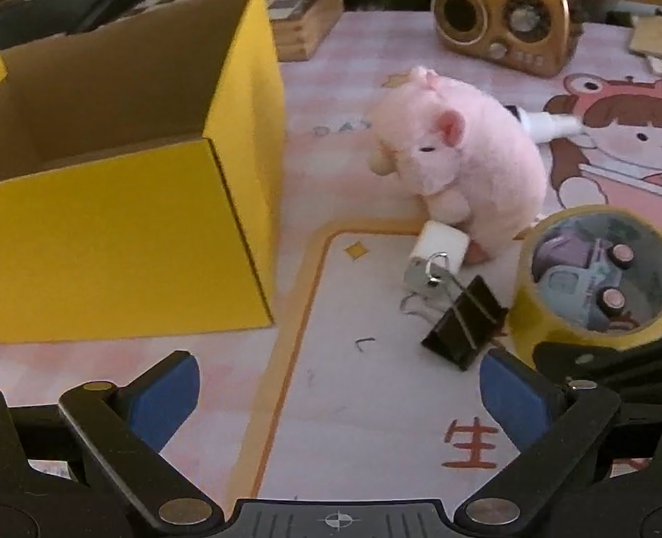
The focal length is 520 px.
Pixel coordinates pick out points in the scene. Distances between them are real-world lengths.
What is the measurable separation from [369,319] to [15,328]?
0.686ft

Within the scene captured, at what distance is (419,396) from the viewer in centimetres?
23.5

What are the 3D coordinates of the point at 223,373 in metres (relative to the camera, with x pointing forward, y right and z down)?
(0.258, -0.054, 0.053)

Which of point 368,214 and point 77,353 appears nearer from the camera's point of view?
point 77,353

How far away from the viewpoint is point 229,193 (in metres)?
0.21

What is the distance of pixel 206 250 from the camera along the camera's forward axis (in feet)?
0.75

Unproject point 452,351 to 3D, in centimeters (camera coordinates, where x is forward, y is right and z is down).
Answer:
(23.7, 5.6, 3.8)

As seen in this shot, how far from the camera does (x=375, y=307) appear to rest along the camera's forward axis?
274 mm

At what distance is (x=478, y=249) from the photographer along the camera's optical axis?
0.897ft

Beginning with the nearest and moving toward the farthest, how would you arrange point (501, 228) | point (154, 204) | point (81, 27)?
point (154, 204), point (501, 228), point (81, 27)

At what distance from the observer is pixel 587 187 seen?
31.4cm

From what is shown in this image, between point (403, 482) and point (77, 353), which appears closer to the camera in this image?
point (403, 482)

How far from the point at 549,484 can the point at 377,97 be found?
39.6 cm

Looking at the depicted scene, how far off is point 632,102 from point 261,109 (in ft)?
1.03

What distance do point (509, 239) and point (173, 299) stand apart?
17.8 cm

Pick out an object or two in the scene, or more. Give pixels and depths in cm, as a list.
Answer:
- open yellow cardboard box [80,238]: 21.9 cm
- brown radio [502,34]: 41.0 cm
- clip [463,323]: 23.8 cm
- roll [551,337]: 20.9 cm

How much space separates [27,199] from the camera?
0.20m

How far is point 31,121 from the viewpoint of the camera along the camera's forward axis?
392mm
